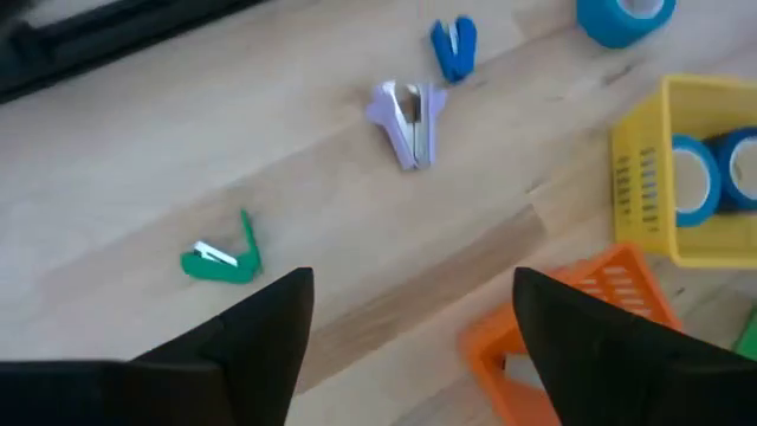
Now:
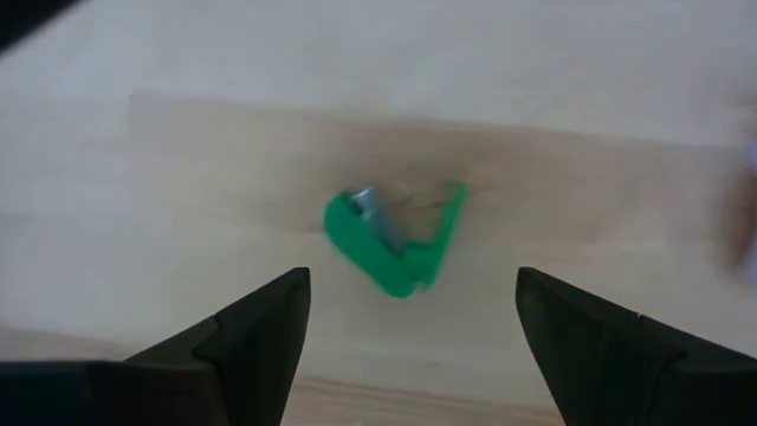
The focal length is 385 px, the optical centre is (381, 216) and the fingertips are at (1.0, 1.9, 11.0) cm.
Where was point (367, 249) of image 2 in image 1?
[217, 270]
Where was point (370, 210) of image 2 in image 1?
[204, 250]
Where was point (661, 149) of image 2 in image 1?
[330, 140]
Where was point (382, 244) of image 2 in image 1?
[224, 263]
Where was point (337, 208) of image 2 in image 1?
[188, 258]
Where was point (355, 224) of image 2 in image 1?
[202, 261]
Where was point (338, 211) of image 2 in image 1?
[189, 259]
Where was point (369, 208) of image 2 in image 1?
[203, 250]
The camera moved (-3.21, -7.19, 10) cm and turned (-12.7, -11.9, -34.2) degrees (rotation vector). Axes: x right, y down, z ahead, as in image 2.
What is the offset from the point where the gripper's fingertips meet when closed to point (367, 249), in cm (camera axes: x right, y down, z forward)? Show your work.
Match in image 1: (217, 270)
Lens distortion: small
Without the rotation = (217, 270) rotated by (12.7, 11.9, 34.2) degrees = (321, 114)
Disparity in y = 114 − 249 = -135 px
Pixels from centre = 114 − 216 = -102 px
Depth = (focal length × move down − pixels from centre × move ahead) ÷ disparity = (385 × (-7.19) − (-102) × 10) ÷ (-135) = (-2768.15 − (-1020)) ÷ (-135) = -1748.15 ÷ (-135) = 12.9 cm
Right of the camera = (x − centre x) × depth ÷ focal length = (367 − 381) × 12.9 ÷ 385 = -0.5 cm
Down from the camera = (y − centre y) × depth ÷ focal length = (249 − 216) × 12.9 ÷ 385 = 1.1 cm
From the fingertips = (right, down, depth) − fingertips = (-0.5, 1.1, 12.9) − (1.0, 1.9, 11.0) = (-1.5, -0.8, 1.9) cm
Between the fingers? no
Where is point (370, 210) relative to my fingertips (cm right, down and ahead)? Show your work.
Match in image 1: (204, 250)
Lens distortion: small
Without the rotation = (204, 250) rotated by (12.7, 11.9, 34.2) degrees = (321, 90)
Disparity in y = 90 − 210 = -120 px
Pixels from centre = 90 − 216 = -126 px
Depth = (focal length × move down − pixels from centre × move ahead) ÷ disparity = (385 × (-7.19) − (-126) × 10) ÷ (-120) = (-2768.15 − (-1260)) ÷ (-120) = -1508.15 ÷ (-120) = 12.6 cm
Right of the camera = (x − centre x) × depth ÷ focal length = (370 − 381) × 12.6 ÷ 385 = -0.4 cm
Down from the camera = (y − centre y) × depth ÷ focal length = (210 − 216) × 12.6 ÷ 385 = -0.2 cm
From the fingertips = (right, down, depth) − fingertips = (-0.4, -0.2, 12.6) − (1.0, 1.9, 11.0) = (-1.4, -2.1, 1.6) cm
Between the fingers? no
